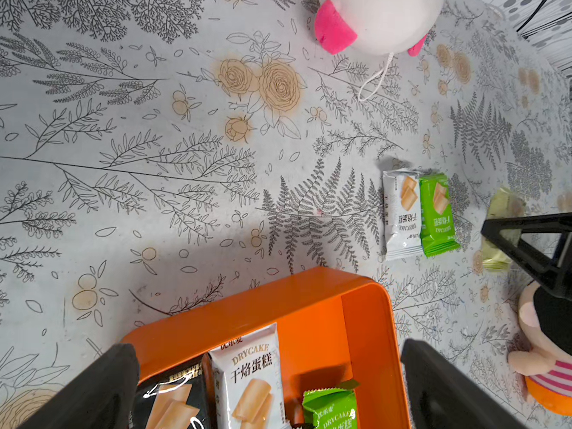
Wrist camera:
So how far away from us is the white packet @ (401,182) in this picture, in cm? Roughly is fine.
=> It's about 28 cm away.
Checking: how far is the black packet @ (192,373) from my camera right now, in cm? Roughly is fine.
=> Its depth is about 17 cm.
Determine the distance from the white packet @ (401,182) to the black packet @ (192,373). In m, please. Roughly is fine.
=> It's about 0.24 m.
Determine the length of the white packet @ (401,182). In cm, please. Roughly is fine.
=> Looks like 8 cm.
